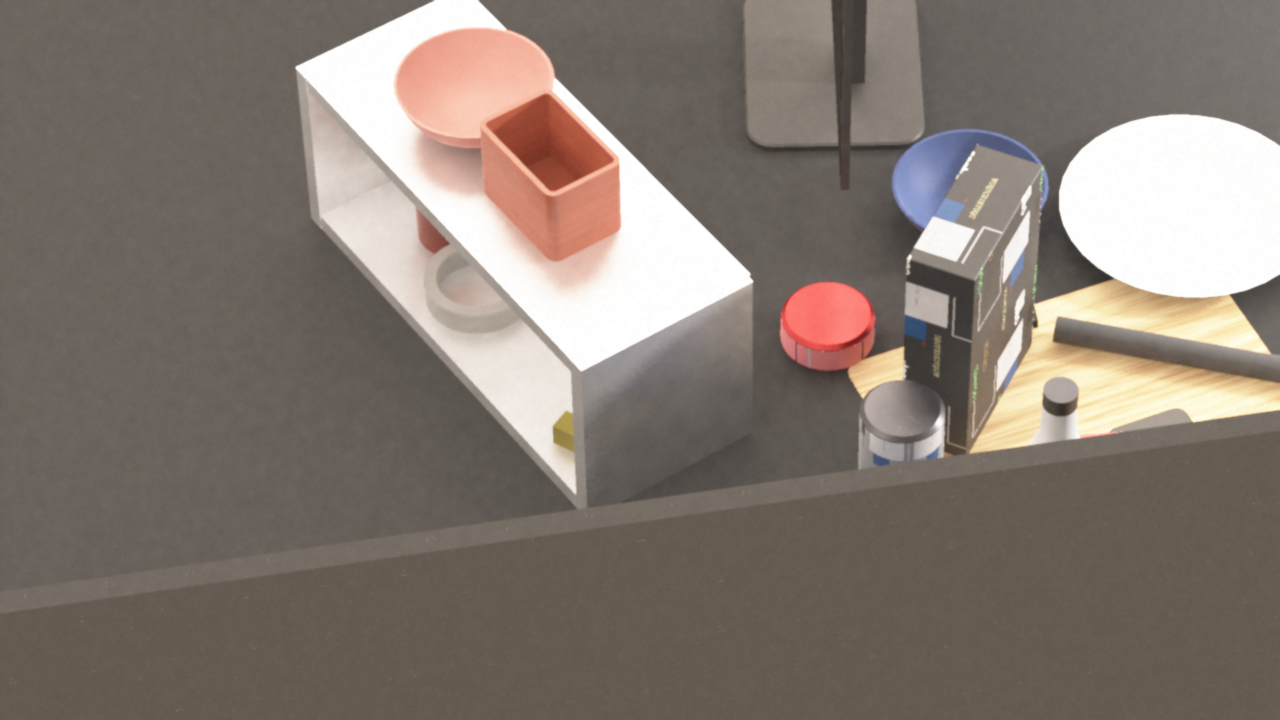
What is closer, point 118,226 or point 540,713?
point 540,713

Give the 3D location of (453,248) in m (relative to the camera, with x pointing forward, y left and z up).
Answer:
(4.144, 0.171, 0.102)

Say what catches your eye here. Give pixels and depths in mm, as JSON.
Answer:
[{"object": "box", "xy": [974, 291], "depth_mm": 3850}, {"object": "bin", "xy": [551, 175], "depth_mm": 3985}]

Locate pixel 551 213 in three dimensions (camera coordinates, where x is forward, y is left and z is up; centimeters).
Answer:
(387.4, 7.6, 12.6)

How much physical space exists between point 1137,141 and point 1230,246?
5.90 inches

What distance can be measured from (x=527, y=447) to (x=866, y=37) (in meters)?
0.615

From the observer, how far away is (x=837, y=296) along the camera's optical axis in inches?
161.42

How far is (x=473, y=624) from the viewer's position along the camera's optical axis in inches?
129.12

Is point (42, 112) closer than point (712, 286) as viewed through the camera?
No

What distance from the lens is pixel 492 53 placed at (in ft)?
13.321

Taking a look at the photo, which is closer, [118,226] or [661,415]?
[661,415]

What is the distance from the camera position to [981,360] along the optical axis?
3.948m

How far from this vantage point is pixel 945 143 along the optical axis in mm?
4234

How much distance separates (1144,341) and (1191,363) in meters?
0.047

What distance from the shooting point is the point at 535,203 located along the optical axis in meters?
3.887

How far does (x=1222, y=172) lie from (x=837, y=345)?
44.3cm

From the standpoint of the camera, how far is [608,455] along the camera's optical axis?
392.9 centimetres

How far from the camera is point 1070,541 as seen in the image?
3.328m
